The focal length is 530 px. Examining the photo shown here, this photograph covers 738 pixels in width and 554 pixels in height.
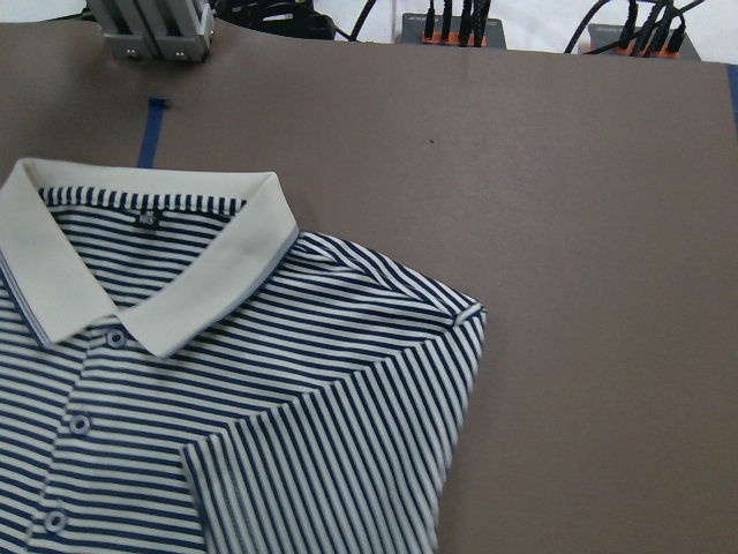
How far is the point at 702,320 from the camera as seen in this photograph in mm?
325

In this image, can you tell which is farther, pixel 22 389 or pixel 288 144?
pixel 288 144

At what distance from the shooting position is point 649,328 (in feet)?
1.06

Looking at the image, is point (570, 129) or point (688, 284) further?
point (570, 129)

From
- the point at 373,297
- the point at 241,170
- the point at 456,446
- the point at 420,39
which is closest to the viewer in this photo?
the point at 456,446

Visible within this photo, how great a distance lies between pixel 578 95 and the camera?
14.69 inches

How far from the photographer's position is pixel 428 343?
12.24 inches

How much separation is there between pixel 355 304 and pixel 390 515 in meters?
0.12

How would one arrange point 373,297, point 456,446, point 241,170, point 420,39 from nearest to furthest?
point 456,446, point 373,297, point 241,170, point 420,39

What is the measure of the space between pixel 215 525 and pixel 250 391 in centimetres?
7.1

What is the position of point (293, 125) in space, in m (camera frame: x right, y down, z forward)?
(-0.052, -0.101, 0.360)

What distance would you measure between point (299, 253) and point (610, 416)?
0.20 metres

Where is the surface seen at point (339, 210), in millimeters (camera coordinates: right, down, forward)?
(-20, -41, 342)

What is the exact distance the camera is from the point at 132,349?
1.007 ft

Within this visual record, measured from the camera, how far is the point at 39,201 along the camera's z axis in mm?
319

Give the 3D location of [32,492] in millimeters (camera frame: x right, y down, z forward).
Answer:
(-180, 116, 283)

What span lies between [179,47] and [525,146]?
0.24 meters

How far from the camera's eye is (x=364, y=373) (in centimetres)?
30.9

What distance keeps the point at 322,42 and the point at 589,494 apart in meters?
0.34

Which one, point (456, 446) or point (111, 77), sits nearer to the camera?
point (456, 446)

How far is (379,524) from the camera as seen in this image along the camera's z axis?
0.28 meters

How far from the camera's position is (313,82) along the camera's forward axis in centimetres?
37.0

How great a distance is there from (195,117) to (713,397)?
36.8 centimetres
